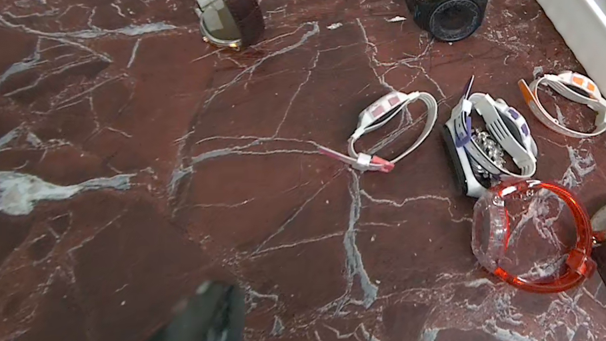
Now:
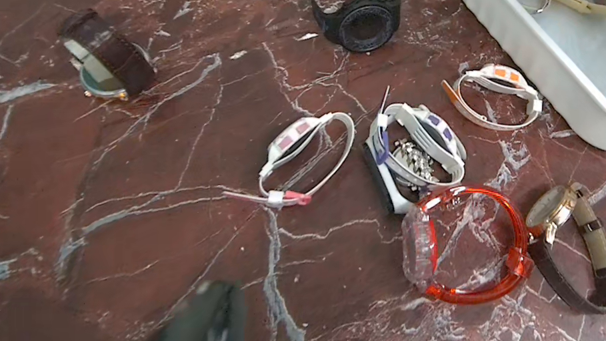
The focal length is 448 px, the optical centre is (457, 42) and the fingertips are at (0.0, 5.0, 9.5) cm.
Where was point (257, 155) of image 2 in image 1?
[346, 120]
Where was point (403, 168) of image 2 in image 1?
[480, 154]
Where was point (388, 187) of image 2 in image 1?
[464, 169]
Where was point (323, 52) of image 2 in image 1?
[409, 35]
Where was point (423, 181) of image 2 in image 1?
[497, 169]
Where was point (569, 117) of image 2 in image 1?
out of view
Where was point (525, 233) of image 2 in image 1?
[590, 236]
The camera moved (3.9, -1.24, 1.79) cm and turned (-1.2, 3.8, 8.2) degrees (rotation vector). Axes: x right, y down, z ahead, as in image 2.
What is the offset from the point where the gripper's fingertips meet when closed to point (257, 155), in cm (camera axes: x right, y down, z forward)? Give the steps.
In image 1: (346, 120)
Lens distortion: small
Corrected for the turn = (346, 120) rotated by (1.2, -3.8, -8.2) degrees = (326, 129)
Disparity in x = 326 - 257 = 69 px
Pixels from centre = 326 - 457 = -131 px
Depth = (focal length * move right - pixels from centre * move ahead) / disparity = (448 * 3.9 - (-131) * 1.79) / 69 = (1747.2 - (-234.49)) / 69 = 1981.69 / 69 = 28.7 cm
Right of the camera: about -12.8 cm
Down from the camera: about 6.8 cm
From the fingertips = (right, down, depth) - fingertips = (-12.8, 6.8, 28.7) - (0.0, 5.0, 9.5) = (-12.8, 1.8, 19.2) cm
Is that point where the fingertips would close? no
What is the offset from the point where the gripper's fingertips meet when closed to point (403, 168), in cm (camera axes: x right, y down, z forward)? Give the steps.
In image 1: (480, 154)
Lens distortion: small
Corrected for the turn = (480, 154) rotated by (1.2, -3.8, -8.2) degrees = (465, 142)
Disparity in x = 465 - 403 = 62 px
Pixels from centre = 465 - 457 = 8 px
Depth = (focal length * move right - pixels from centre * move ahead) / disparity = (448 * 3.9 - 8 * 1.79) / 62 = (1747.2 - 14.32) / 62 = 1732.88 / 62 = 27.9 cm
Right of the camera: about -3.3 cm
Down from the camera: about 7.3 cm
From the fingertips = (right, down, depth) - fingertips = (-3.3, 7.3, 27.9) - (0.0, 5.0, 9.5) = (-3.3, 2.3, 18.4) cm
Is that point where the fingertips would close? no
